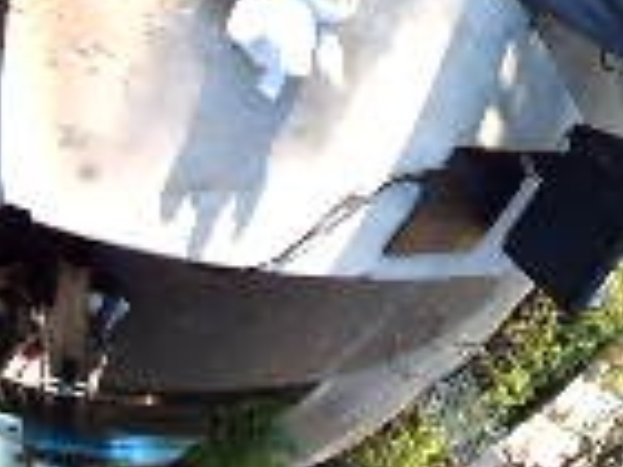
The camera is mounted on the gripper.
> From the camera, how far is the spot at pixel (389,309) (feet)? No need to be exact. Spell it out.
Seven feet.
> What's the distance from my viewpoint to the spot at pixel (295,291) (feet)? No need to be exact. Spell it out.
Five feet.
> Going by depth from the camera, is the spot at pixel (64,33) the nearer one relative to the spot at pixel (349,286)?
Yes.
> What distance separates the spot at pixel (465,135) from the camera (feet)? No need to be exact. Spell it out.
Two feet.
> Estimate how far from the lens the spot at pixel (576,60) is. Report lengths in feet. No need to be exact. Spell it out.
Five feet.
